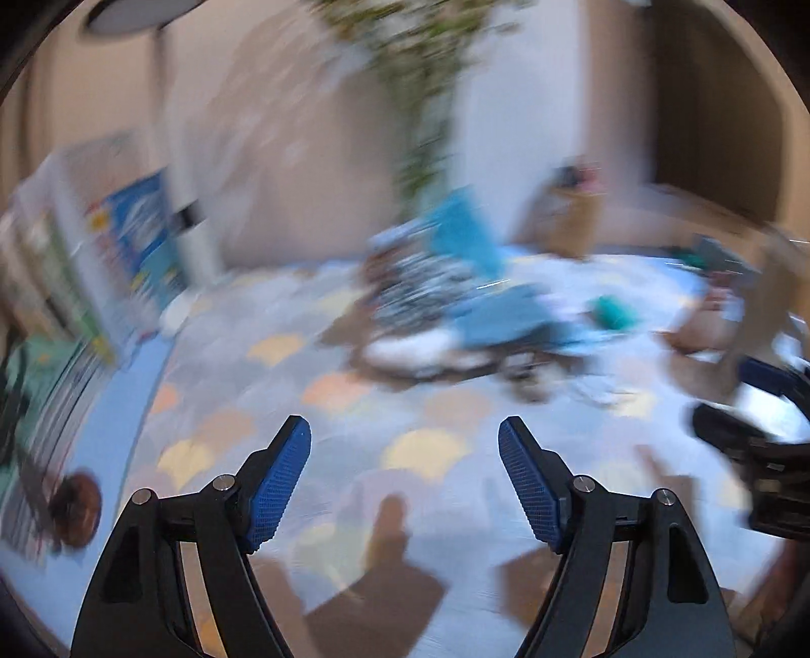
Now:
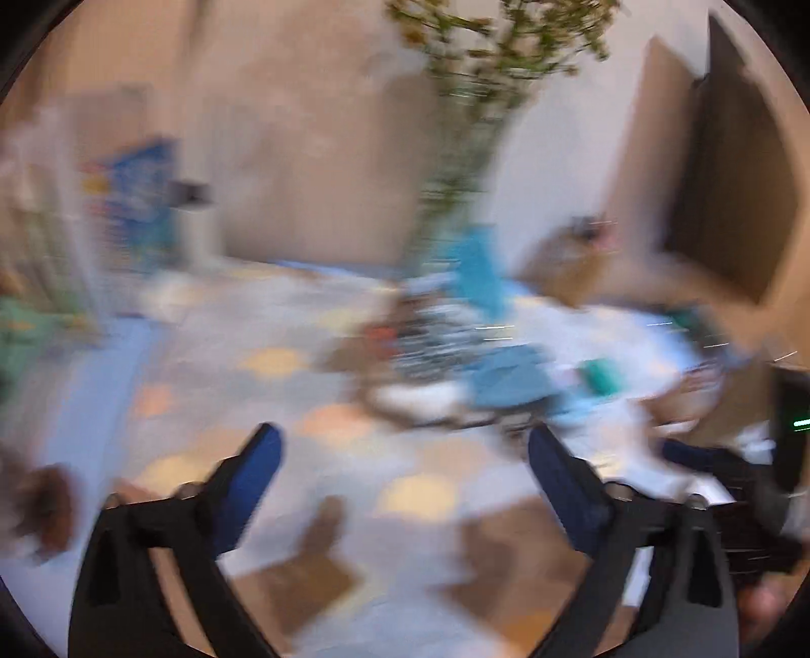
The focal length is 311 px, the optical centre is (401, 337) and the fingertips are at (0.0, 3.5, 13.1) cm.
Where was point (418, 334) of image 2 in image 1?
[396, 284]
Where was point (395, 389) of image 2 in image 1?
[384, 343]
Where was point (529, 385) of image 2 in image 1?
[524, 319]
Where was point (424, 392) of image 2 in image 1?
[414, 340]
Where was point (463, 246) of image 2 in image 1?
[443, 209]
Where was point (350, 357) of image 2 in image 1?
[348, 332]
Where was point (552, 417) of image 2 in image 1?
[558, 349]
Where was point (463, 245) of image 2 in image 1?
[443, 209]
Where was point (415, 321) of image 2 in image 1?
[391, 272]
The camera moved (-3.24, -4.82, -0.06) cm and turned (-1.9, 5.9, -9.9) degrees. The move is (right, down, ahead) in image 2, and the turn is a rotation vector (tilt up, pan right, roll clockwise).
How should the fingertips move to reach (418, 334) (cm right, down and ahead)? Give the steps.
Match in image 1: (396, 284)
Lens distortion: small
Corrected for the turn = (396, 284) rotated by (1.9, -5.9, 9.9) degrees = (374, 270)
Disparity in y = 270 - 334 = -64 px
Pixels from centre = 270 - 337 = -67 px
Depth = (focal length * move down - pixels from centre * move ahead) / disparity = (311 * (-4.82) - (-67) * (-0.06)) / (-64) = (-1499.02 - 4.02) / (-64) = -1503.04 / (-64) = 23.5 cm
Right of the camera = (x - centre x) * depth / focal length = (418 - 401) * 23.5 / 311 = 1.3 cm
Down from the camera = (y - centre y) * depth / focal length = (334 - 337) * 23.5 / 311 = -0.2 cm
From the fingertips = (right, down, depth) - fingertips = (1.3, -0.2, 23.5) - (0.0, 3.5, 13.1) = (1.3, -3.7, 10.4) cm
Between the fingers? no
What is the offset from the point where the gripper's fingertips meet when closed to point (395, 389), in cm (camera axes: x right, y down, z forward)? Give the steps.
Match in image 1: (384, 343)
Lens distortion: small
Corrected for the turn = (384, 343) rotated by (1.9, -5.9, 9.9) degrees = (352, 327)
Disparity in y = 327 - 389 = -62 px
Pixels from centre = 327 - 337 = -10 px
Depth = (focal length * move down - pixels from centre * move ahead) / disparity = (311 * (-4.82) - (-10) * (-0.06)) / (-62) = (-1499.02 - 0.6) / (-62) = -1499.62 / (-62) = 24.2 cm
Right of the camera = (x - centre x) * depth / focal length = (395 - 401) * 24.2 / 311 = -0.5 cm
Down from the camera = (y - centre y) * depth / focal length = (389 - 337) * 24.2 / 311 = 4.0 cm
From the fingertips = (right, down, depth) - fingertips = (-0.5, 4.0, 24.2) - (0.0, 3.5, 13.1) = (-0.5, 0.5, 11.1) cm
Between the fingers? no
